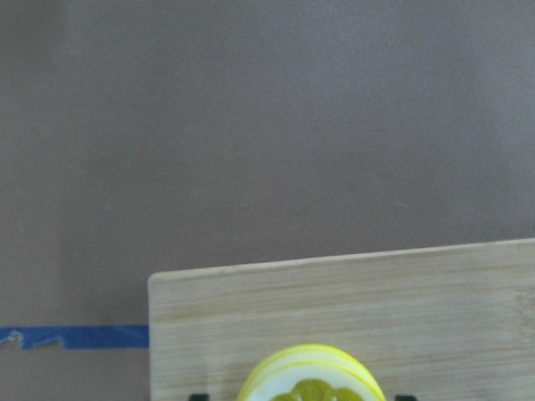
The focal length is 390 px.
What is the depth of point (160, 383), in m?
0.158
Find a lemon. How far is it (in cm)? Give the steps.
Position in the image: (313, 372)
Endpoints: (252, 372), (369, 372)
Size in the image = 369 − 252 = 117 px
Real size ≈ 4.3 cm
Distance from the camera = focal length × real size ÷ size in the image = 390 × 4.3 ÷ 117 = 14.3 cm
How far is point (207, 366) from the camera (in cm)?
15.8
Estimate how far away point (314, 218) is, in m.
0.185
